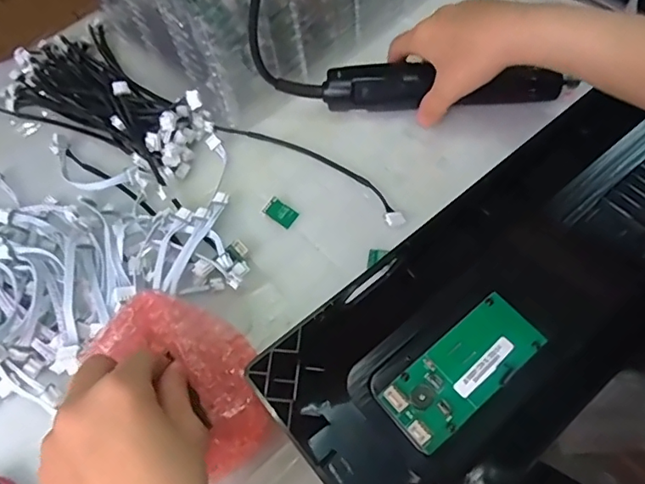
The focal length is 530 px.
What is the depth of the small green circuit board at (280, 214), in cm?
42.3
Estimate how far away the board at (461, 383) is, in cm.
34.3
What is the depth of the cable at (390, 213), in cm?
44.4
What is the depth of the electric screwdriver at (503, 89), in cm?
45.4
